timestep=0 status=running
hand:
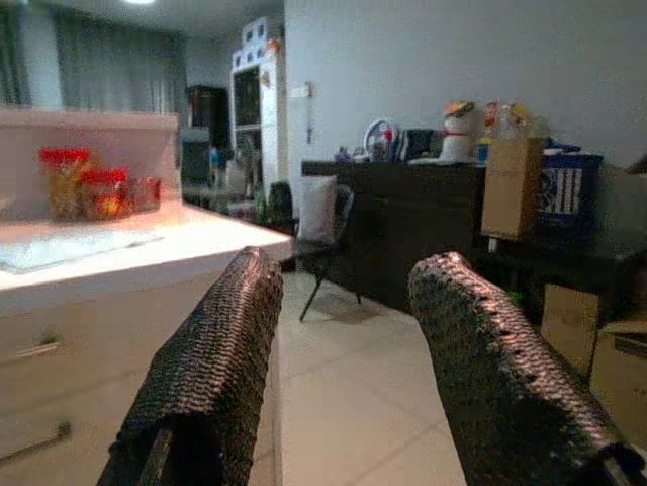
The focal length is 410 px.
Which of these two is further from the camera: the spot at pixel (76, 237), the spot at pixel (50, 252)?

the spot at pixel (76, 237)

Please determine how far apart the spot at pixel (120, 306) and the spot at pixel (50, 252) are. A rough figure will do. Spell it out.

fifteen centimetres

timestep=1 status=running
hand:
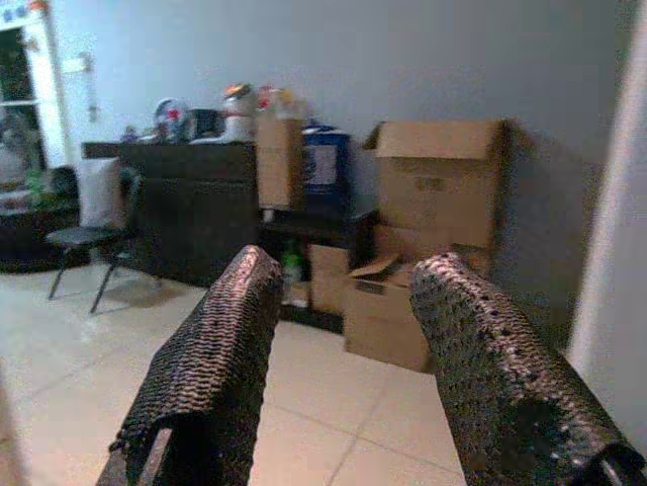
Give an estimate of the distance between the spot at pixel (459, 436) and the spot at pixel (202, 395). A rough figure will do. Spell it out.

five centimetres

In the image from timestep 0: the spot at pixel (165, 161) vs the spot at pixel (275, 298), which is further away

the spot at pixel (165, 161)

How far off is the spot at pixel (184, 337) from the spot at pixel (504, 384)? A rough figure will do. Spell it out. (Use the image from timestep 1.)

five centimetres

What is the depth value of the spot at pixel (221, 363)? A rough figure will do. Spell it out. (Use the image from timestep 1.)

six centimetres

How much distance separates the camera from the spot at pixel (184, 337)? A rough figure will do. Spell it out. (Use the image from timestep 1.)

six centimetres

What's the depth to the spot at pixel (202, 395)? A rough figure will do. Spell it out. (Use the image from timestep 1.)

six centimetres

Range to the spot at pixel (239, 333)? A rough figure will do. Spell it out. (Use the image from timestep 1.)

seven centimetres

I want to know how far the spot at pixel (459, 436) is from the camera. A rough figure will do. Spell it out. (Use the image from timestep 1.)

seven centimetres

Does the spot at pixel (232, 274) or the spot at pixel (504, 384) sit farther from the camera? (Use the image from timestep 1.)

the spot at pixel (232, 274)

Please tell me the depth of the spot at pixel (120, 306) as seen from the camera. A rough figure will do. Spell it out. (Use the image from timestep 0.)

fifty-five centimetres

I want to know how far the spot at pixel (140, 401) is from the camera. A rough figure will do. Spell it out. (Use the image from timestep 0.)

six centimetres

